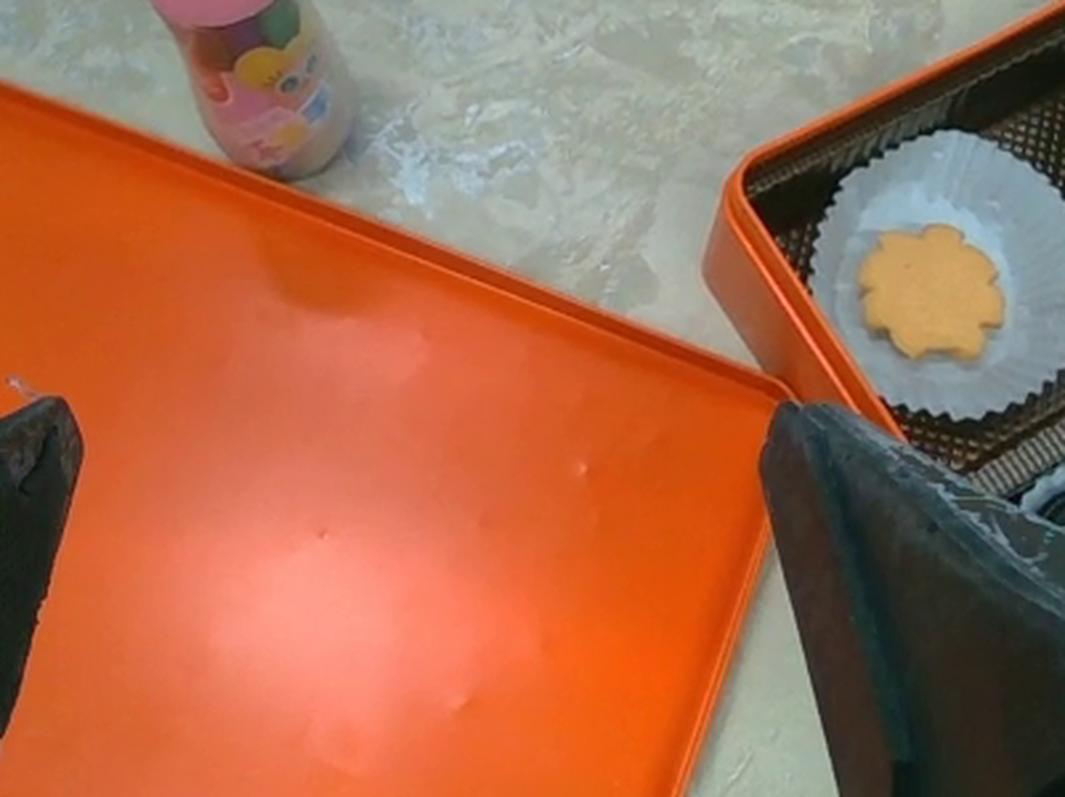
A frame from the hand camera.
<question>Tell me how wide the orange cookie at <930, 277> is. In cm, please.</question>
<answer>I'd put it at 4.1 centimeters.</answer>
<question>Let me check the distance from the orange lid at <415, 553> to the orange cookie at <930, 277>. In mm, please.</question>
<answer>Best guess: 175 millimeters.</answer>
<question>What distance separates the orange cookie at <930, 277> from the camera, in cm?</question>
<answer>Depth: 34.4 centimeters.</answer>
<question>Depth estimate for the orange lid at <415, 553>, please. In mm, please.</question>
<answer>It's about 335 millimeters away.</answer>
